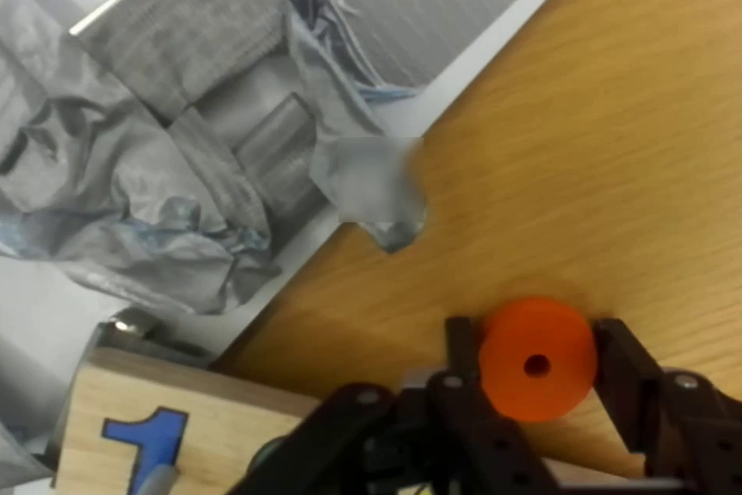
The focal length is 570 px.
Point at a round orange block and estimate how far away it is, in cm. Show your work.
Location: (539, 345)
Opposite edges: (537, 297), (537, 421)
Span in pixels = 421 − 297 = 124 px
Real span ≈ 3.6 cm
Distance = focal length × real span / span in pixels = 570 × 3.6 / 124 = 16.5 cm
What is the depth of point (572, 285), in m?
0.165
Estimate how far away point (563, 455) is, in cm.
18.4
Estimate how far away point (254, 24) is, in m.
0.128
